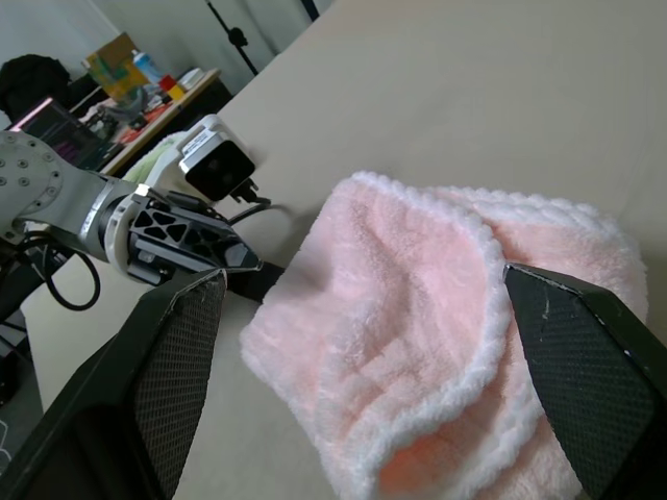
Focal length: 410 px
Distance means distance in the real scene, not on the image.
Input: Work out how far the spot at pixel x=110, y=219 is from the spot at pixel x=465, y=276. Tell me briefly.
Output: Roughly 8.5 inches in a straight line.
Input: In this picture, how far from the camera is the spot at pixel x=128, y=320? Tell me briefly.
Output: Estimated at 2.7 inches.
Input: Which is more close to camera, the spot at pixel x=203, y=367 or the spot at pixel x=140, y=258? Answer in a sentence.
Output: That's the spot at pixel x=203, y=367.
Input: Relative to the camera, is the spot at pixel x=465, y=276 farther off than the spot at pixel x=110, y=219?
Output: No.
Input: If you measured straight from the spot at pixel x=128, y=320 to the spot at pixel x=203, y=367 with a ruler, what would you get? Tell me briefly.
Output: roughly 0.9 inches
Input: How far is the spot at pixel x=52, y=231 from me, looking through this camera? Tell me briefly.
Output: 10.9 inches from the camera.
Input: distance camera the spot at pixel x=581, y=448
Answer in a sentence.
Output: That's 2.8 inches.
